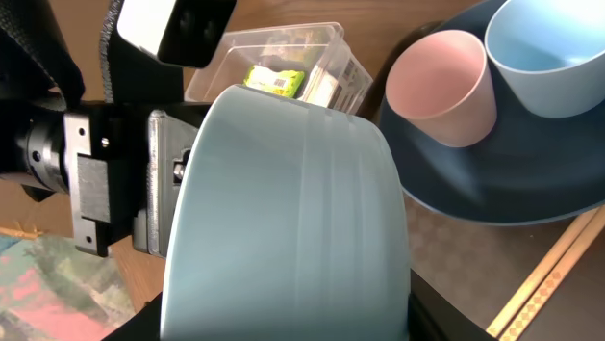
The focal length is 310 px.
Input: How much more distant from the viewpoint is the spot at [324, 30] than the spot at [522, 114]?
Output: 3.4 inches
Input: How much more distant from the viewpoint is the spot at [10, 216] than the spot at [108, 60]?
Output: 21.6 inches
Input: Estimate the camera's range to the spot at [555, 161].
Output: 9.4 inches
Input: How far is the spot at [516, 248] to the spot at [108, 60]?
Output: 11.5 inches
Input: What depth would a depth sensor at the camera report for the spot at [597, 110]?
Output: 9.1 inches
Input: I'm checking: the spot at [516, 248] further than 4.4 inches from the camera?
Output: yes
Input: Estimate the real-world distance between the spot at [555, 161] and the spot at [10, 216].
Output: 37.8 inches
